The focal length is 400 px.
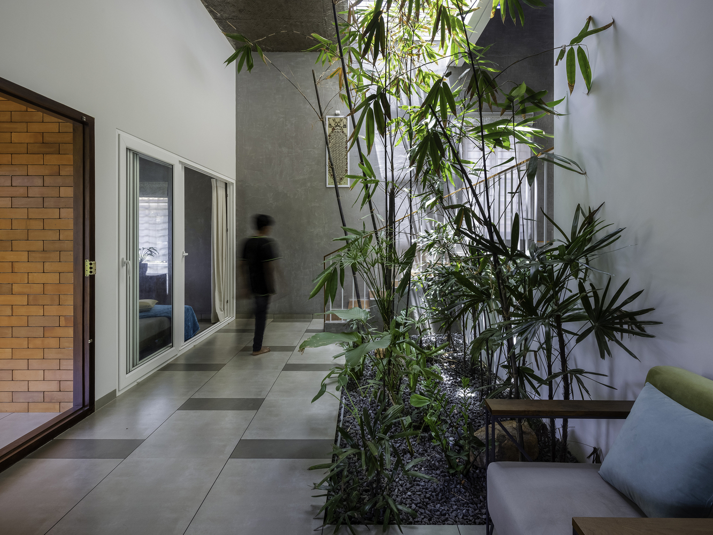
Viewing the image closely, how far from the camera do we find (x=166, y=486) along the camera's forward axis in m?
2.10

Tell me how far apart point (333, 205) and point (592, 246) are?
5.31 m

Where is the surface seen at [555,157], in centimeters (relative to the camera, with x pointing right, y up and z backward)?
(101, 56, -201)

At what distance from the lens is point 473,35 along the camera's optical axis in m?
4.56

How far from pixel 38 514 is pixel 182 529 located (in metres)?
0.71

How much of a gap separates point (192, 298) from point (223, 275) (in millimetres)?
1113

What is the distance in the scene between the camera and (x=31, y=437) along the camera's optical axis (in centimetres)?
248

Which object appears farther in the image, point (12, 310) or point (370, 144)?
point (12, 310)

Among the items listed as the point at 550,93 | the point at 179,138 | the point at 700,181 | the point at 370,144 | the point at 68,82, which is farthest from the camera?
the point at 550,93

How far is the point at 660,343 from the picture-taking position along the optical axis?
5.37 ft

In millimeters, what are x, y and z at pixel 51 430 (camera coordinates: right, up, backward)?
(-1946, -1040, -2591)

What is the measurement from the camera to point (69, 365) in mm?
2936

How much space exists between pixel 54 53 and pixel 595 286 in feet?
11.6

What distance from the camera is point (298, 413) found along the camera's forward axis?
119 inches

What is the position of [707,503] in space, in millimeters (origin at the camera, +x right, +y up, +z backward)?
(919, -618, -1031)

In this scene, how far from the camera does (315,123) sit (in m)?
6.43

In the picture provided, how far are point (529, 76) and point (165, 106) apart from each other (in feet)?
15.4

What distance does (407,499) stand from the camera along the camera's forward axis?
1.98 metres

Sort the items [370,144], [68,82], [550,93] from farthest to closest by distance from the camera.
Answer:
[550,93]
[68,82]
[370,144]

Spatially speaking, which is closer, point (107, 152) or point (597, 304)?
point (597, 304)

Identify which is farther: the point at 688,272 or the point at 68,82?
the point at 68,82

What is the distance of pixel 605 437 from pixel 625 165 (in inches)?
52.7

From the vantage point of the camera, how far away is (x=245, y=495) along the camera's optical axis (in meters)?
2.02
